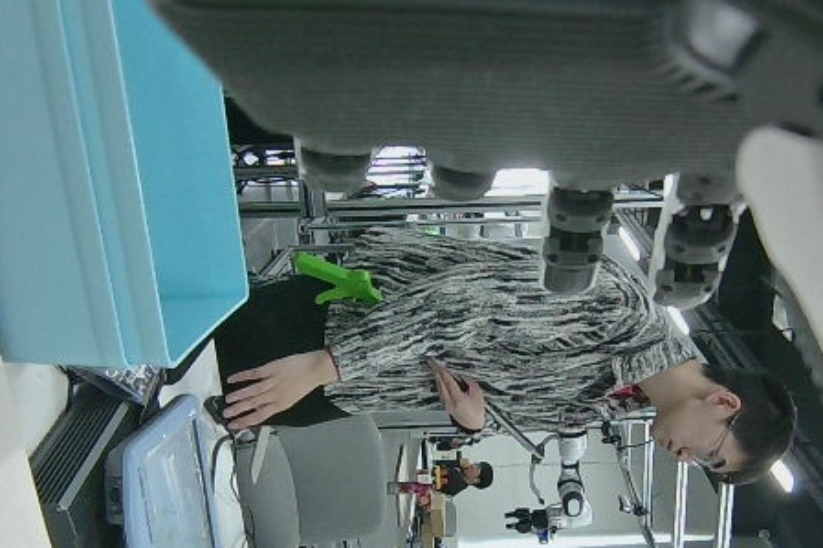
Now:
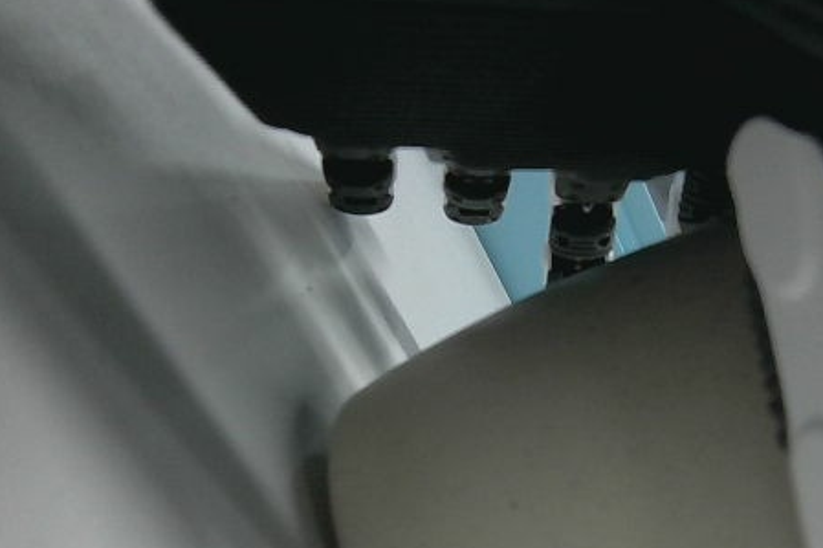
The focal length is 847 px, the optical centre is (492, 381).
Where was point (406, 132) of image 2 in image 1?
on the gripper
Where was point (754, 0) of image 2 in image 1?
on the gripper
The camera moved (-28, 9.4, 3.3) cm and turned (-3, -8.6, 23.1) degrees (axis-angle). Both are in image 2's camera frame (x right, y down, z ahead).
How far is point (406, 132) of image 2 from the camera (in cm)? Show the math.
In image 1: it moves with the camera, so can't triangulate
Estimated depth: about 9.2 cm
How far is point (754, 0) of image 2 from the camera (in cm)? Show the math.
In image 1: it moves with the camera, so can't triangulate
Estimated depth: about 6.5 cm
